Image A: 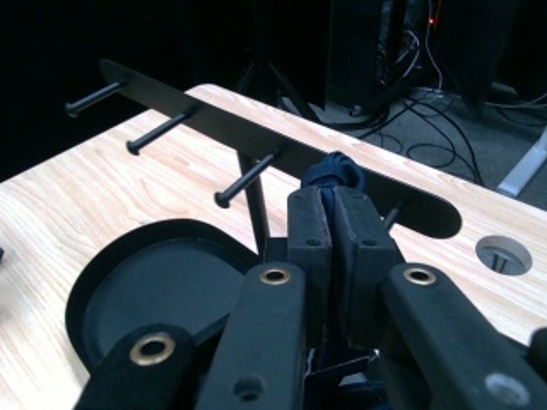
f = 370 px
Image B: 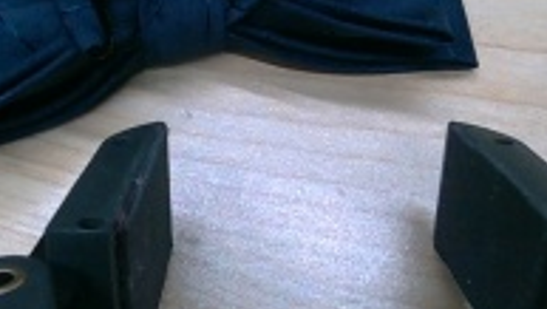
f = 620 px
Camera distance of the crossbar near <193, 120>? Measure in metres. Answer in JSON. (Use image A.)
{"result_m": 0.22}
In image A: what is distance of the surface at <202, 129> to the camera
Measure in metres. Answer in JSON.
{"result_m": 0.22}
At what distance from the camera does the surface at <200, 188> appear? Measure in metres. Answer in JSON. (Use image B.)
{"result_m": 0.12}
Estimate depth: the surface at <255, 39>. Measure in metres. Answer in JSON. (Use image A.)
{"result_m": 1.35}
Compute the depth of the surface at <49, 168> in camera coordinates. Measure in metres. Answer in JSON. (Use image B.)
{"result_m": 0.12}
